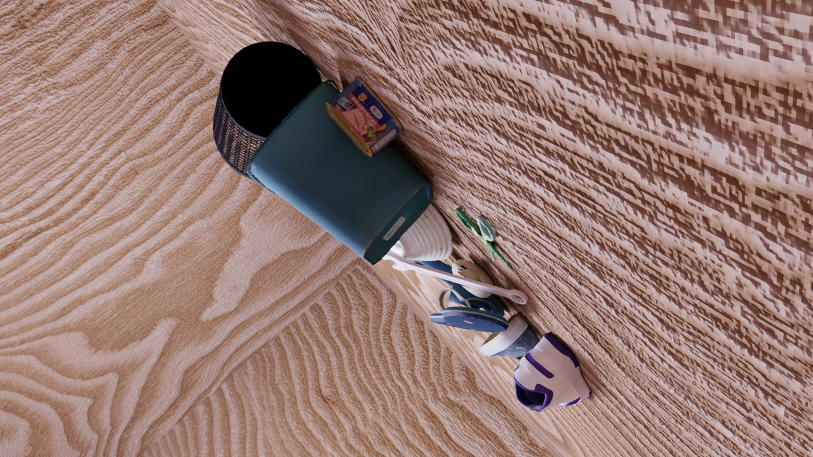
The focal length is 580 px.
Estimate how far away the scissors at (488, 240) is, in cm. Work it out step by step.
Opposite edges: (458, 206), (513, 271)
Real span across the view ≈ 12.3 cm
Span in pixels = √((513 − 458)² + (271 − 206)²) = 85 px
Depth = focal length × real span / span in pixels = 580 × 12.3 / 85 = 83.9 cm
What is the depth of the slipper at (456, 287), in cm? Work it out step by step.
Opposite edges: (416, 260), (501, 316)
Real span across the view ≈ 20.0 cm
Span in pixels = √((501 − 416)² + (316 − 260)²) = 102 px
Depth = focal length × real span / span in pixels = 580 × 20.0 / 102 = 113.7 cm
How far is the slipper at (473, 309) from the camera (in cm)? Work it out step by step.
Opposite edges: (432, 313), (505, 329)
Real span across the view ≈ 13.6 cm
Span in pixels = √((505 − 432)² + (329 − 313)²) = 75 px
Depth = focal length × real span / span in pixels = 580 × 13.6 / 75 = 105.2 cm
